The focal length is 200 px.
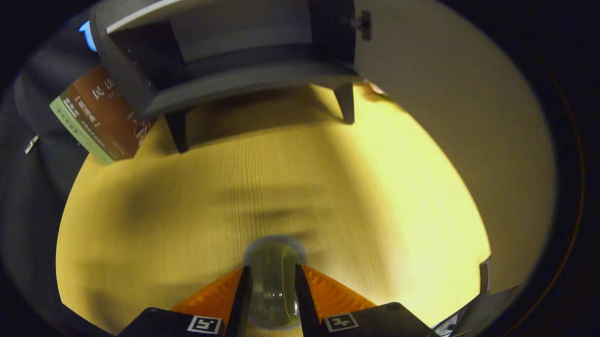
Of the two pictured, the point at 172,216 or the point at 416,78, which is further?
the point at 172,216

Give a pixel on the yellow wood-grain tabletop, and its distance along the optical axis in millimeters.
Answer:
(304, 173), 292 millimeters

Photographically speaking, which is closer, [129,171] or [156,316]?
[156,316]

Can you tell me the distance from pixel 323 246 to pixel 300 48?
0.48m

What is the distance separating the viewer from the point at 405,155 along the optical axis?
0.32m

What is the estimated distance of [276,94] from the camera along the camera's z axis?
1.425ft

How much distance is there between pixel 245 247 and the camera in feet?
0.73

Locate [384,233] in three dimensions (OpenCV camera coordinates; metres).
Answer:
(0.117, 0.096, 0.234)

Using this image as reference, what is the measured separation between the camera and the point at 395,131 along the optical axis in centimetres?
36.4

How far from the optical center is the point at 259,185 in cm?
28.0

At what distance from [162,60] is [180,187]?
12.34 inches

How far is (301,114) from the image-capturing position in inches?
14.96

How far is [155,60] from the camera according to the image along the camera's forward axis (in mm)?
240

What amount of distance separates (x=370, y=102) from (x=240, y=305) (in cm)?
48.2

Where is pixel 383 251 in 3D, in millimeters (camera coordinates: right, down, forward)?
(113, 119, 218)

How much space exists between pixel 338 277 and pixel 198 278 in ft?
0.59

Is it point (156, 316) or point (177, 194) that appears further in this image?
point (177, 194)

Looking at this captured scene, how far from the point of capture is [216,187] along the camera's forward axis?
276 millimetres
